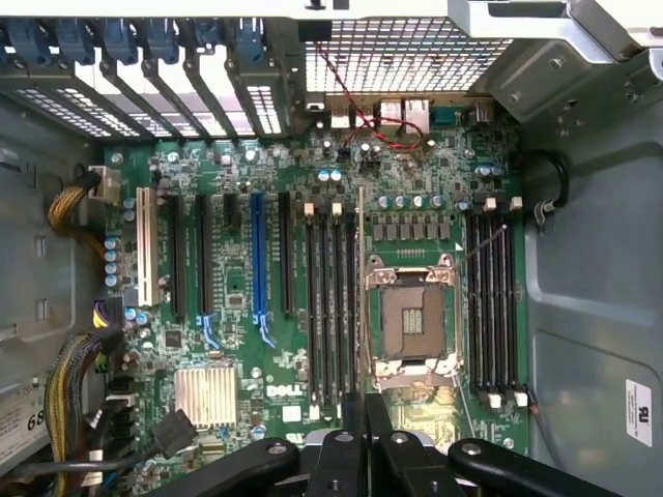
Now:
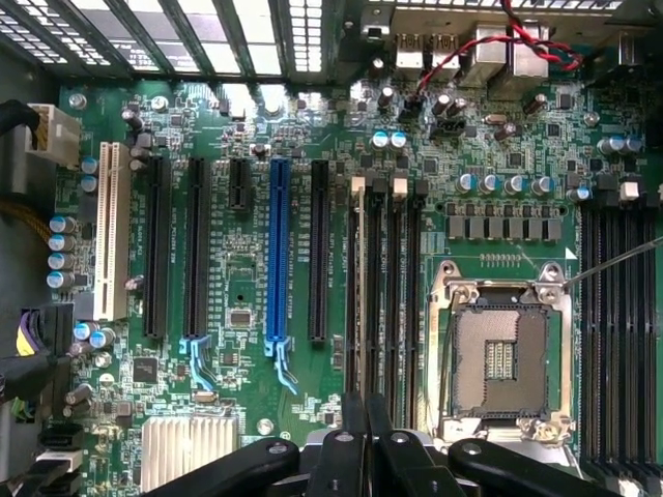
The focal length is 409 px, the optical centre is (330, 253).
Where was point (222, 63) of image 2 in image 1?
[214, 131]
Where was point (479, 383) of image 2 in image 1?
[399, 337]
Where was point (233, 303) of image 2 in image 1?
[230, 291]
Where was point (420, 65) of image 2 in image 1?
[347, 125]
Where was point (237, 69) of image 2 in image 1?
[224, 132]
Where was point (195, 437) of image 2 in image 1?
[209, 380]
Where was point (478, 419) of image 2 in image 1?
[399, 361]
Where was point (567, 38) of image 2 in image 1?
[444, 104]
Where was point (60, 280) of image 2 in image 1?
[114, 280]
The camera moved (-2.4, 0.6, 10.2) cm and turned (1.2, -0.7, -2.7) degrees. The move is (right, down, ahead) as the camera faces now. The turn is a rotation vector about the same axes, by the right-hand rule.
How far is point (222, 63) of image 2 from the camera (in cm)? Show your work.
Same point in image 1: (214, 131)
Lens distortion: small
Corrected for the turn = (214, 131) rotated by (-1.2, 0.7, 2.7) degrees = (226, 136)
Disparity in y = 136 - 63 = 73 px
Pixels from centre = 136 - 253 = -117 px
Depth = (focal length · move down - pixels from centre · move ahead) / disparity = (409 · 0.6 - (-117) · 10.2) / 73 = (245.4 - (-1193.4)) / 73 = 1438.8 / 73 = 19.7 cm
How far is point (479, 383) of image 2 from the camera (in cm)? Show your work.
Same point in image 1: (399, 337)
Lens distortion: small
Corrected for the turn = (399, 337) rotated by (-1.2, 0.7, 2.7) degrees = (400, 349)
Disparity in x = 400 - 479 = -79 px
Pixels from centre = 400 - 330 = 70 px
Depth = (focal length · move right - pixels from centre · move ahead) / disparity = (409 · (-2.4) - 70 · 10.2) / (-79) = (-981.6 - 714) / (-79) = -1695.6 / (-79) = 21.5 cm
